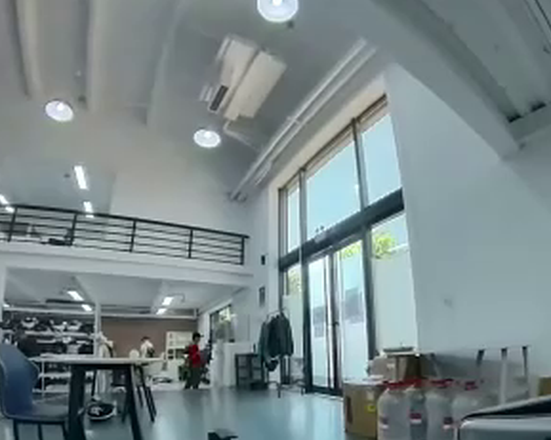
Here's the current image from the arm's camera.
Query: Using depth, how far is the surface at column 140, row 246 from the surface at column 405, row 414, in meters? Answer in a sentence.
Result: The surface at column 140, row 246 and the surface at column 405, row 414 sit about 5.92 metres from each other.
Query: Need depth of the surface at column 140, row 246 from the camera. I need it in meters. Answer in a sentence.
Result: The camera sees the surface at column 140, row 246 at a depth of 6.06 metres.
Query: I need to know which of the surface at column 405, row 414 and the surface at column 387, row 199 is farther from the camera. Answer in a sentence.
Result: Of the surface at column 405, row 414 and the surface at column 387, row 199, the one sitting further away is the surface at column 387, row 199.
